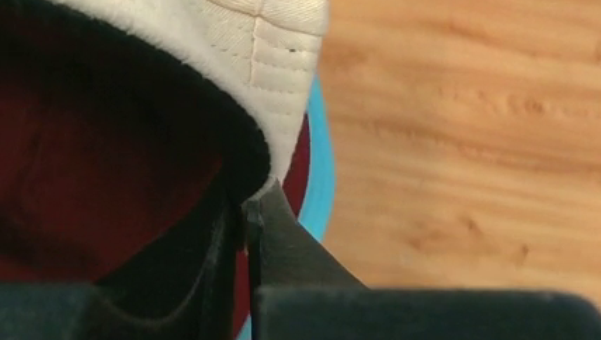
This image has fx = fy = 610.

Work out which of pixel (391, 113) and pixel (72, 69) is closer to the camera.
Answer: Going with pixel (72, 69).
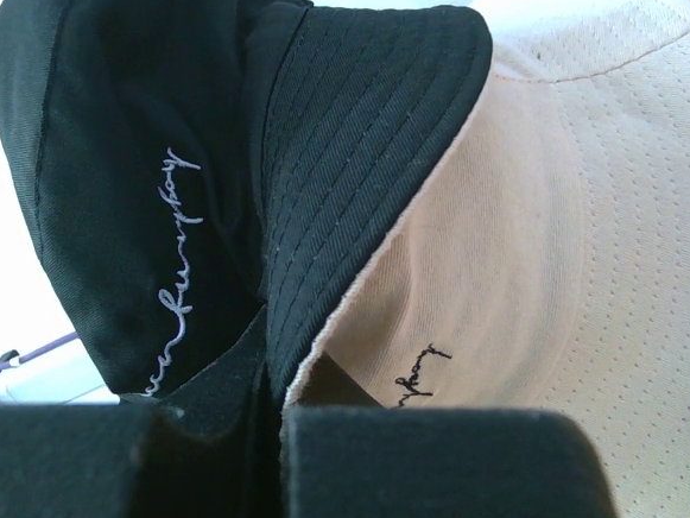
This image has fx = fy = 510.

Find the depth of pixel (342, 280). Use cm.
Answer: I'd say 8.9 centimetres.
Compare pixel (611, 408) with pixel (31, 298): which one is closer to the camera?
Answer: Pixel (611, 408) is nearer.
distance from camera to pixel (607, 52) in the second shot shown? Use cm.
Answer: Close to 18.7 centimetres.
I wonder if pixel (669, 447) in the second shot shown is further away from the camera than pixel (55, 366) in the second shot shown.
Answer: No
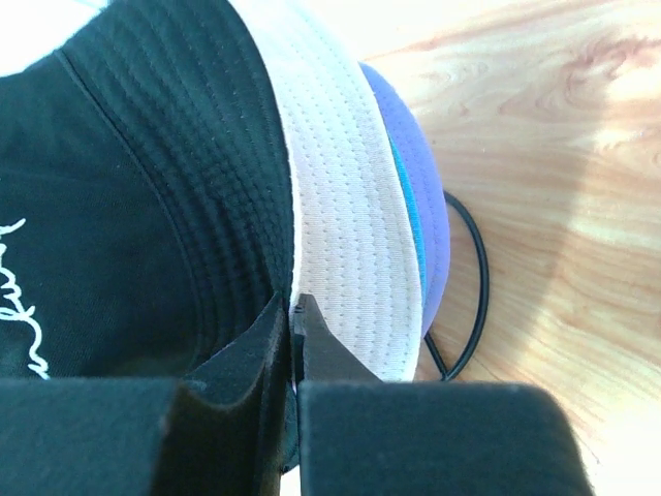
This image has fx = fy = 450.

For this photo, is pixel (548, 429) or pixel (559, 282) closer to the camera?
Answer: The nearer one is pixel (548, 429).
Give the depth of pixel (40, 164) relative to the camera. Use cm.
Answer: Looks like 17.3 centimetres.
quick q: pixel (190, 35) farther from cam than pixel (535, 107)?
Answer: No
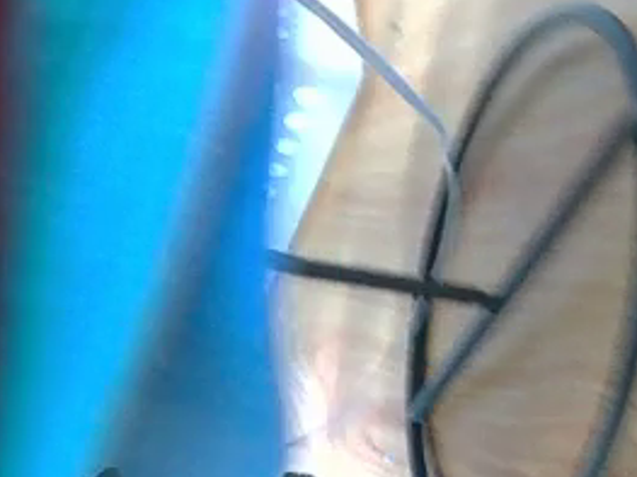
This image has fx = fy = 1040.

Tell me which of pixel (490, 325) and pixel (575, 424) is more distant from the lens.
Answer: Pixel (490, 325) is farther.
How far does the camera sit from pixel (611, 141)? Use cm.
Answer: 24.8 centimetres or so.
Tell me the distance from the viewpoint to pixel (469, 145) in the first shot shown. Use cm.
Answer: It's about 46.0 centimetres away.
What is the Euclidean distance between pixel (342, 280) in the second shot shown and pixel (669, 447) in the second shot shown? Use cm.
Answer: Around 14.1 centimetres, point to point.
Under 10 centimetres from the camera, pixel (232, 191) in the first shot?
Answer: No
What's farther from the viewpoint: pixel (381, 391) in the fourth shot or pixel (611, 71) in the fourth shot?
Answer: The farther one is pixel (381, 391) in the fourth shot.
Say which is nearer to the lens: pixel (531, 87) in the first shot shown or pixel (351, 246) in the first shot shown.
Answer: It's pixel (351, 246) in the first shot shown.
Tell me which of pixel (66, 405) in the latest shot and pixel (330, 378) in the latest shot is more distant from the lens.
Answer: I think pixel (330, 378) in the latest shot.
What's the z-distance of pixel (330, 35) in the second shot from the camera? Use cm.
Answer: 12.0 centimetres, roughly.
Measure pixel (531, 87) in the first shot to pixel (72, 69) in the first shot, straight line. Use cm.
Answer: roughly 42.6 centimetres
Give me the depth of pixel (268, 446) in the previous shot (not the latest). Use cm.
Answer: Looks like 6.6 centimetres.
